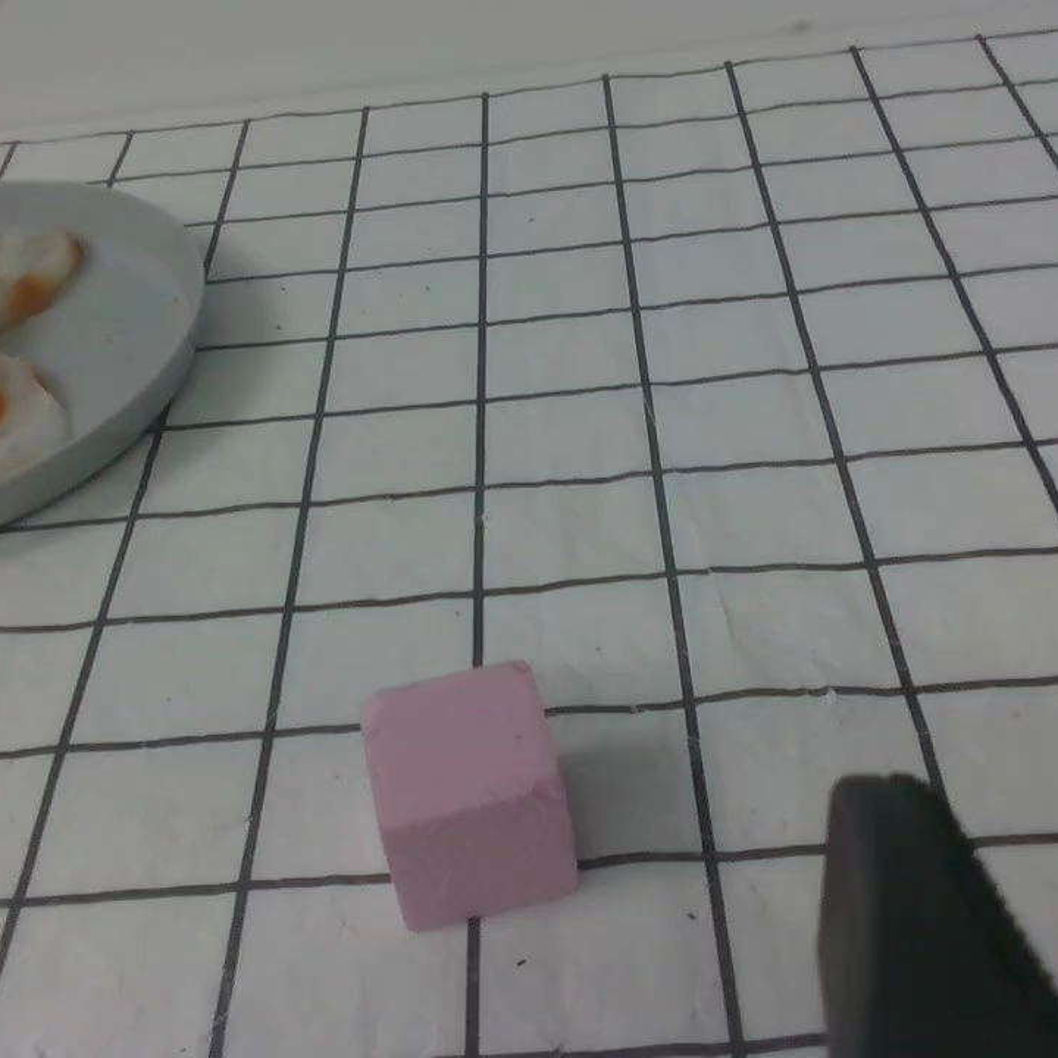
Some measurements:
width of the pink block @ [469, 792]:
3 cm
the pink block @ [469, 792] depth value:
24 cm
